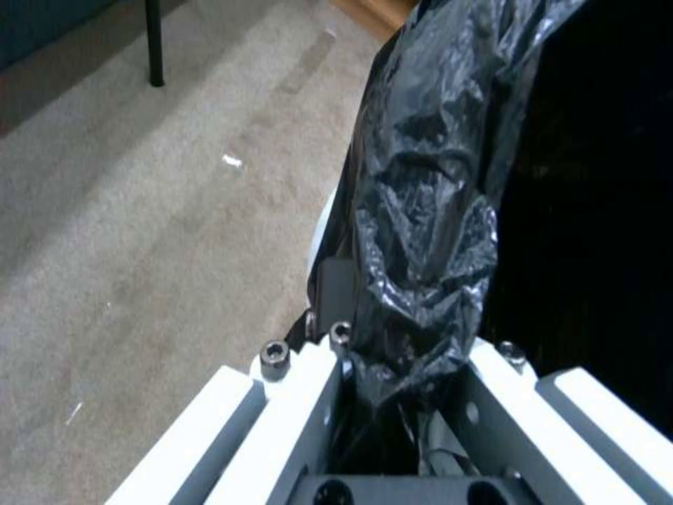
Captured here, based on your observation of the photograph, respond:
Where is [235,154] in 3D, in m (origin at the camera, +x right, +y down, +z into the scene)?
(-0.203, -0.150, 0.707)

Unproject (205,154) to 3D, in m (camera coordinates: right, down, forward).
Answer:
(-0.256, -0.145, 0.682)

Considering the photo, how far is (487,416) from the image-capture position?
0.260ft

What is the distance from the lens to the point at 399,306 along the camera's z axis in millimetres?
82

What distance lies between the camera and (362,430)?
8.6 cm

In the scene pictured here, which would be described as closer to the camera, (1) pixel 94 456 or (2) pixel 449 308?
(2) pixel 449 308

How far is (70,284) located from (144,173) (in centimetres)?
18.9

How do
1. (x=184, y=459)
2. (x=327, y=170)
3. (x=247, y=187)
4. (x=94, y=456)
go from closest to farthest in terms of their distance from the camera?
(x=184, y=459)
(x=94, y=456)
(x=247, y=187)
(x=327, y=170)

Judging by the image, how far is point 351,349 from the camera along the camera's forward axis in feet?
0.302

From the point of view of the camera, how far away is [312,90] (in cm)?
88.5

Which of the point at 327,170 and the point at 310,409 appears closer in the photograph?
the point at 310,409

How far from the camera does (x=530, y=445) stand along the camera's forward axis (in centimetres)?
6.7

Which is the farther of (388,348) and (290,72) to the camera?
(290,72)

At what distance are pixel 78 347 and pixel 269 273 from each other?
28.8 centimetres

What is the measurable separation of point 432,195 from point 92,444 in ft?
1.682

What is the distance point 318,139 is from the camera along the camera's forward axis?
81.3 centimetres

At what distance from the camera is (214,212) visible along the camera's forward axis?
63.2 cm

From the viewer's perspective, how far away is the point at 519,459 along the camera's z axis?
7.1 centimetres

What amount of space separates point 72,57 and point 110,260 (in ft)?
1.196

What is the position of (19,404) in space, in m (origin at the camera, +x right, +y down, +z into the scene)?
(-0.387, 0.140, 0.421)

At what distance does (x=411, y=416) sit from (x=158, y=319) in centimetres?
52.0

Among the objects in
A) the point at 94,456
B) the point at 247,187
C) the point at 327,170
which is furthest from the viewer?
the point at 327,170

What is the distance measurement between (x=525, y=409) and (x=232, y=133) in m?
0.736
